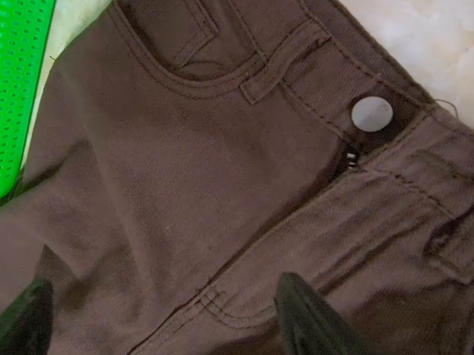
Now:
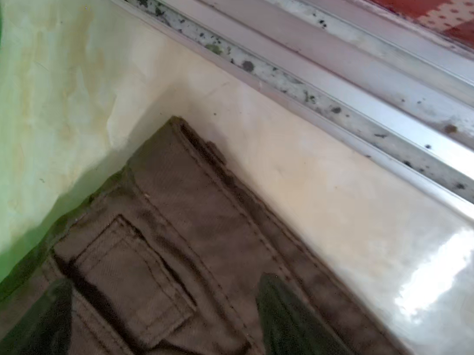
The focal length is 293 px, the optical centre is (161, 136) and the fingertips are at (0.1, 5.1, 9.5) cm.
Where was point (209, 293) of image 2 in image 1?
[229, 16]
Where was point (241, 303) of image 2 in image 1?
[252, 18]
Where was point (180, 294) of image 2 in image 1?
[207, 19]
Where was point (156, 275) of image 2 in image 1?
[190, 6]
